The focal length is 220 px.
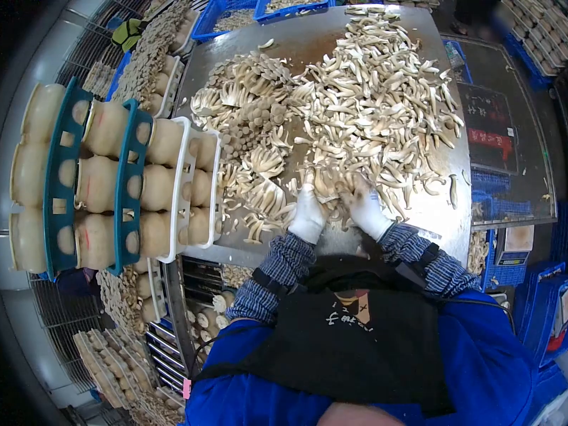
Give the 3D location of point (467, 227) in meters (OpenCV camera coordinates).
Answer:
(0.571, 0.045, 0.499)

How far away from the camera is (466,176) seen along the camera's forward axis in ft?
1.623

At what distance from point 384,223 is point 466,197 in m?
0.381

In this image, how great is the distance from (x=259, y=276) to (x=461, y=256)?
61.2 cm

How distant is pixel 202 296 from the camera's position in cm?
171.4

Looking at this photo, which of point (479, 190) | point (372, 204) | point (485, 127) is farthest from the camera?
point (479, 190)

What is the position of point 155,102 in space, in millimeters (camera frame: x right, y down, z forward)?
(-708, -582, 905)

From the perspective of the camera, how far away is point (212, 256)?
828mm

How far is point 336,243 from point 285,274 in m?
0.301

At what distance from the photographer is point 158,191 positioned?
51.7cm

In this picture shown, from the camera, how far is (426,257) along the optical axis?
341 mm

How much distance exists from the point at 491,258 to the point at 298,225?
1.155m

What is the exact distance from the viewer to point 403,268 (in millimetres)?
343

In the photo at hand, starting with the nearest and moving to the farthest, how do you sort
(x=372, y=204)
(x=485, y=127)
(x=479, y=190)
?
1. (x=372, y=204)
2. (x=485, y=127)
3. (x=479, y=190)

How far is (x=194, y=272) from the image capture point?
1625mm

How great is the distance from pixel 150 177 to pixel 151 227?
0.135m

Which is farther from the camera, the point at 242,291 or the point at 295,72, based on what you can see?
the point at 295,72

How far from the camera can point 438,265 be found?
0.318 m

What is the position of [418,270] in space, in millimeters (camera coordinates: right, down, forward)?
(246, 108, 335)

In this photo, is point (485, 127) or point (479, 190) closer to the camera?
point (485, 127)

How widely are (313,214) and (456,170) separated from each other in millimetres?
504

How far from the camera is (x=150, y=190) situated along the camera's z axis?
487 millimetres
